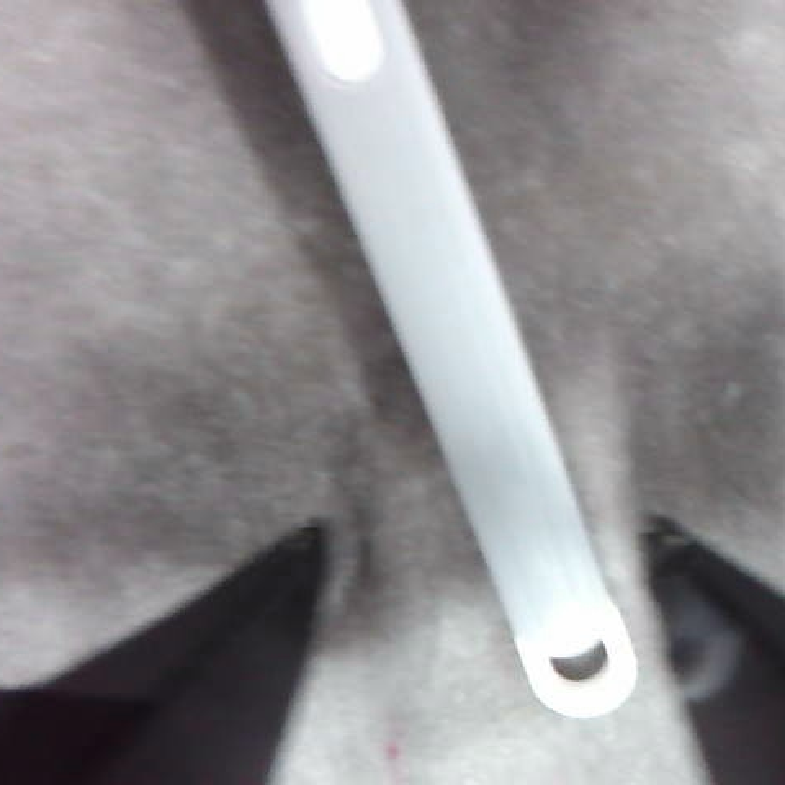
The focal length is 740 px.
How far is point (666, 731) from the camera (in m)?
0.147
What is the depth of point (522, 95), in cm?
13.9
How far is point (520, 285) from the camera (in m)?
0.140
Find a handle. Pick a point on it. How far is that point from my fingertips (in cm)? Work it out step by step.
Where the fingertips would meet: pixel (485, 543), depth ≈ 13.3 cm
Handle: pixel (458, 354), depth ≈ 12.6 cm
Ahead = object depth - fingertip depth = 12.6 - 13.3 = -0.7 cm
Right of the fingertips ≈ -0.5 cm
Down from the fingertips ≈ -3.4 cm
Distance = sqrt(ahead^2 + right^2 + down^2) = sqrt((-0.7)^2 + (-0.5)^2 + (-3.4)^2) = 3.5 cm
